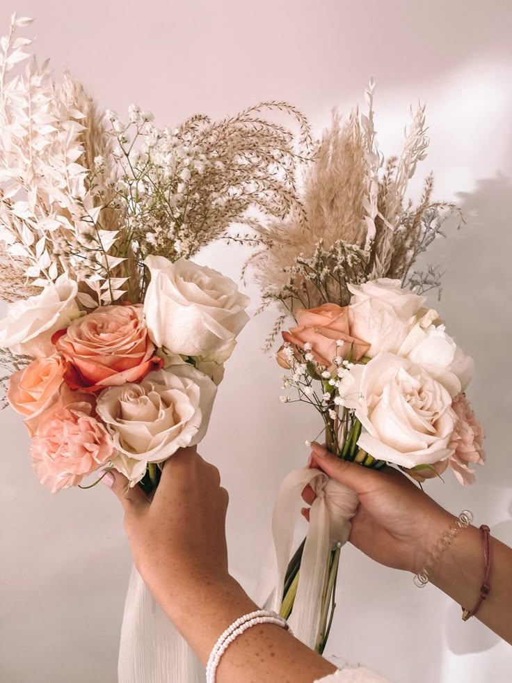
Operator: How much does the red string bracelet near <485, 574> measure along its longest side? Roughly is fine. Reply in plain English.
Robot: In real life, the red string bracelet near <485, 574> is about 64 mm long.
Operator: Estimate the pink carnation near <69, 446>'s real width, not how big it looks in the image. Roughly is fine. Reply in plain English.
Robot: In reality, the pink carnation near <69, 446> is 52 mm wide.
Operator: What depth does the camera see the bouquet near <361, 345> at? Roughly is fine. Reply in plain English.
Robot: Measured from the camera, the bouquet near <361, 345> is 483 mm away.
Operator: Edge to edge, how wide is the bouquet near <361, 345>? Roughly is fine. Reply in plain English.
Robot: The real width of the bouquet near <361, 345> is roughly 134 mm.
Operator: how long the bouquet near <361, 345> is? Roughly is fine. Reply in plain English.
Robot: The true length of the bouquet near <361, 345>, not its pixel size, is 377 mm.
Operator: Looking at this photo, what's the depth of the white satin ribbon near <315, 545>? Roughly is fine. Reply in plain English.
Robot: The white satin ribbon near <315, 545> sits 516 mm from the camera.
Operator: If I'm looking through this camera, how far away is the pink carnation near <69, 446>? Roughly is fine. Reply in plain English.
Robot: By my estimate, the pink carnation near <69, 446> is 425 mm from the camera.
